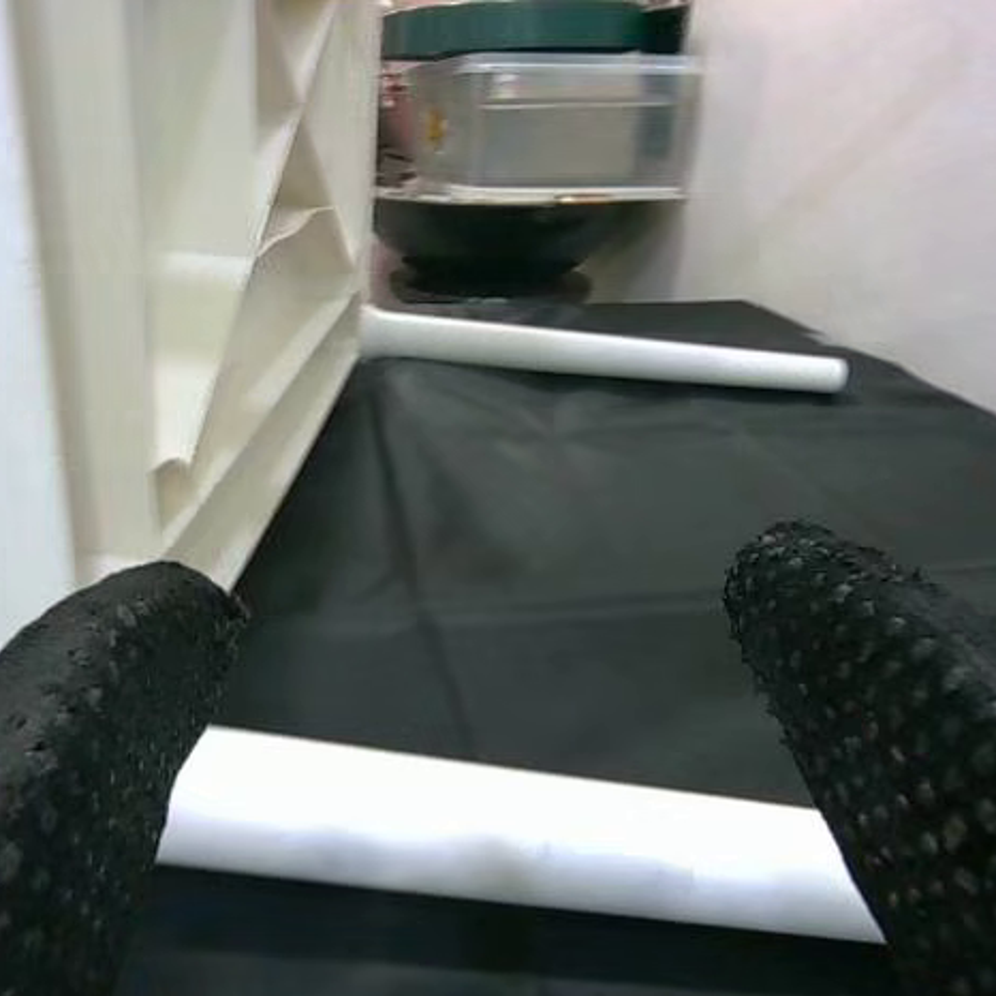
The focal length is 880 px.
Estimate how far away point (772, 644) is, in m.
0.09
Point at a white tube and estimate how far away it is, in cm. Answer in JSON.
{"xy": [419, 834], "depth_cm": 21.9}
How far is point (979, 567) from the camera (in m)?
0.44
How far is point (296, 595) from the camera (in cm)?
37.2
